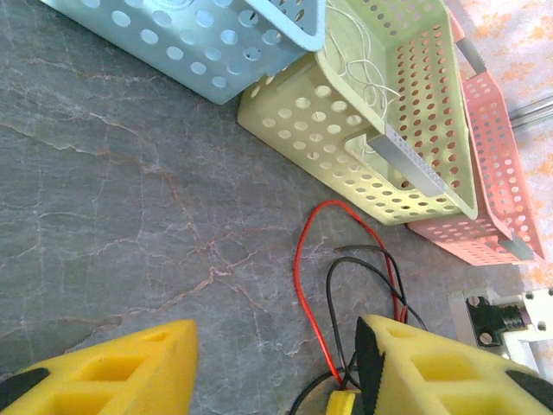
I'd like to know which is nearer the camera: the spot at (138, 211) or the spot at (40, 280).
[A] the spot at (40, 280)
[B] the spot at (138, 211)
[A]
hey which is further back, the spot at (138, 378) or the spot at (189, 92)
[A] the spot at (189, 92)
[B] the spot at (138, 378)
[A]
So how far away from us is the spot at (415, 114) in this picture?
[A] 37.8 cm
[B] 19.1 cm
[C] 74.8 cm
[D] 147.8 cm
[A]
Is the camera closer to the spot at (342, 387) than to the spot at (495, 148)?
[A] No
[B] Yes
[B]
